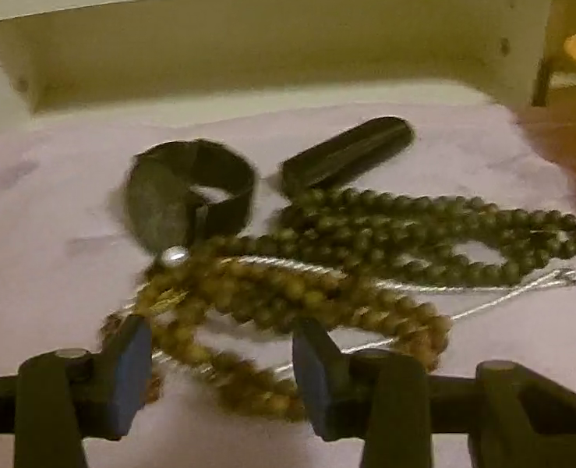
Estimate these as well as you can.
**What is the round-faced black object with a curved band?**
It looks like a wristwatch.

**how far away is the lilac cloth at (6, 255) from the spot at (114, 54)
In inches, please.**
7.3 inches

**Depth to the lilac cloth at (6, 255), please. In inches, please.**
9.3 inches

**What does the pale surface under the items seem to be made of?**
Fabric

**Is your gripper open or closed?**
Your gripper is open, with a gap between its fingers.

